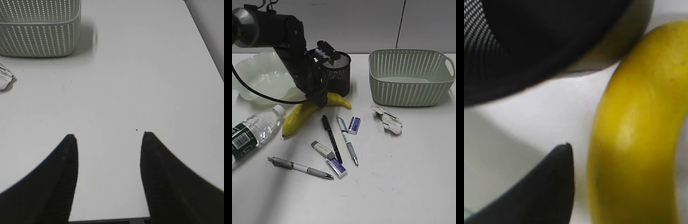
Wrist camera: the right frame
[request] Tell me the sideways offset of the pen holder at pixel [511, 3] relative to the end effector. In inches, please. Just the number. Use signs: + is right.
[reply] -2.1
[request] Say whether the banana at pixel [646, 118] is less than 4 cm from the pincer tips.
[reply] Yes
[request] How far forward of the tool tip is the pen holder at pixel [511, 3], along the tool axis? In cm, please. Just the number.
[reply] 5.2
